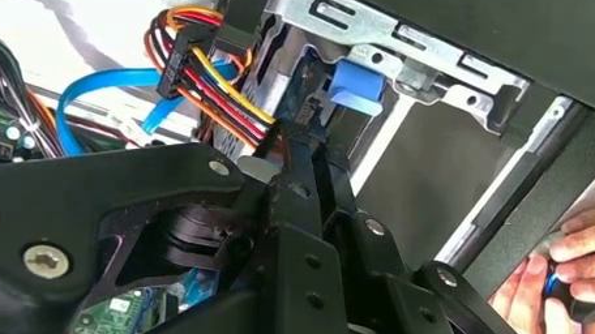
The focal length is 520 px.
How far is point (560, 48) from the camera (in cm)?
14.3
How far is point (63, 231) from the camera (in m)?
0.075
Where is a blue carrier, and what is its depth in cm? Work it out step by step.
Pixel: (356, 85)
Endpoints: (332, 78), (381, 96)
Size in pixels = √((381 - 332)² + (96 - 78)²) = 52 px
Real size ≈ 1.7 cm
Depth = focal length · real size / size in pixels = 520 · 1.7 / 52 = 17.0 cm
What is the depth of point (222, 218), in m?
0.111
